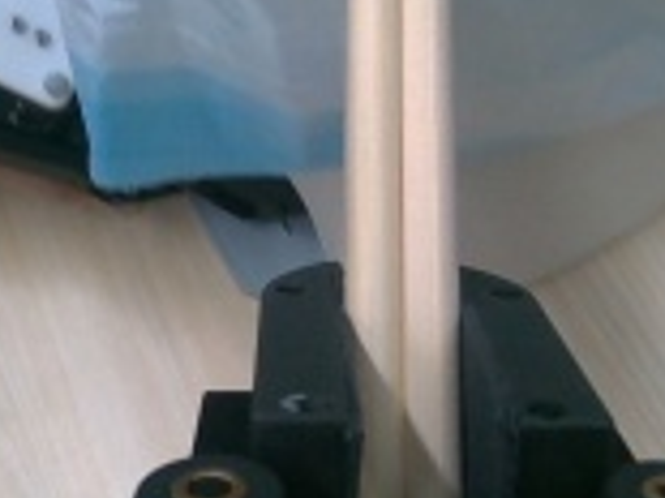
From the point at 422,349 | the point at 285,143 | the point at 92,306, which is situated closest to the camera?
the point at 422,349

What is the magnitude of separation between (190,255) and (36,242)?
6.7 cm

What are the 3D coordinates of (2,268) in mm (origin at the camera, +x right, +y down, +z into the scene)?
(-136, 8, 377)

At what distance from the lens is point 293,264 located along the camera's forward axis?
14.00 inches

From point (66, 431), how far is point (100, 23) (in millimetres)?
204

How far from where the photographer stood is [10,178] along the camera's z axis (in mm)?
395

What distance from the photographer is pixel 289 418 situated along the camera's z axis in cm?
7.7

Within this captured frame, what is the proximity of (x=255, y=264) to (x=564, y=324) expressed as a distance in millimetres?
117

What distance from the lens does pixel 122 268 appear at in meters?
0.372

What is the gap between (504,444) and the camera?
7.7 centimetres

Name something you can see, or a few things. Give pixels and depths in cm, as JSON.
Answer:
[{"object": "chopsticks", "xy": [401, 79], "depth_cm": 11.2}]

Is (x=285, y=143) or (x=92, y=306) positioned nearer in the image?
(x=285, y=143)

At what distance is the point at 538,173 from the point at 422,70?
0.173 meters

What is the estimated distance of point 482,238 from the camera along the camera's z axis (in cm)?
30.7

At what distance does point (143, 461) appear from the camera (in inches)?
13.27

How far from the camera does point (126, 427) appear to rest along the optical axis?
343 millimetres

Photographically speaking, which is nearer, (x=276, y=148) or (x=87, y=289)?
(x=276, y=148)

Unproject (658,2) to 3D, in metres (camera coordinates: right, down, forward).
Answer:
(0.060, -0.045, 0.174)
